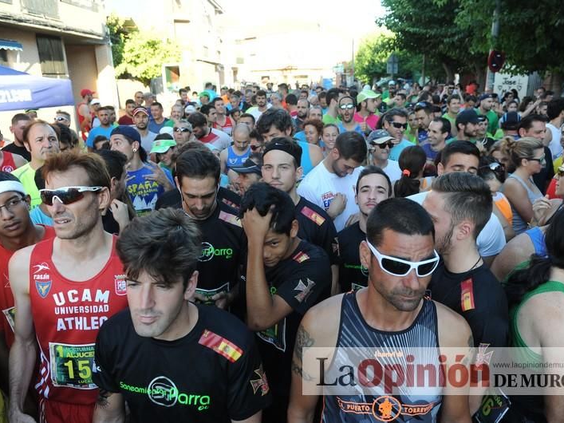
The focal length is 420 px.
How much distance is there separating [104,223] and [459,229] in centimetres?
294

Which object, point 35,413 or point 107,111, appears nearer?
point 35,413

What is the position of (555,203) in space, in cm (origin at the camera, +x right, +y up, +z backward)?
(256, 8, -388)

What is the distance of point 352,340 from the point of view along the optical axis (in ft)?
7.09

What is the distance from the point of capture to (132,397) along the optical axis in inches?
86.5

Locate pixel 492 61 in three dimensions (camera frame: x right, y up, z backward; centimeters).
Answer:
(600, 429, -1184)

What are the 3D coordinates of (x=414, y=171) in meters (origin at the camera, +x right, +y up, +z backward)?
(1.56, 0.47, -4.92)

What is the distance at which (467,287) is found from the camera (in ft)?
8.04

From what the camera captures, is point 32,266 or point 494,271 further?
point 494,271

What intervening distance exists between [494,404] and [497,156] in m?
3.89

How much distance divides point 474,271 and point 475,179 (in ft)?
2.14

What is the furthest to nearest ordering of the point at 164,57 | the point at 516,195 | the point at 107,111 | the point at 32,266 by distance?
the point at 164,57, the point at 107,111, the point at 516,195, the point at 32,266

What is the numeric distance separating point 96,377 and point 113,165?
2331 mm

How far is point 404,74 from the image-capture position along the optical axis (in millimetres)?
48778

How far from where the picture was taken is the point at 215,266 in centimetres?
336

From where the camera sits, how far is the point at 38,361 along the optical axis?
286 centimetres

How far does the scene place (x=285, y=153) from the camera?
4035mm

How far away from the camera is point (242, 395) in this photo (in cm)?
211

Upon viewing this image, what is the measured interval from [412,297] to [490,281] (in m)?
0.70

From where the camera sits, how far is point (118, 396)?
230 cm

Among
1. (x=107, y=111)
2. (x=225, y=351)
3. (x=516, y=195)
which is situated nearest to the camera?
(x=225, y=351)

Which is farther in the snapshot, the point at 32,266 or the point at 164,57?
the point at 164,57

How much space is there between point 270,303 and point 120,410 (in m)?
1.01
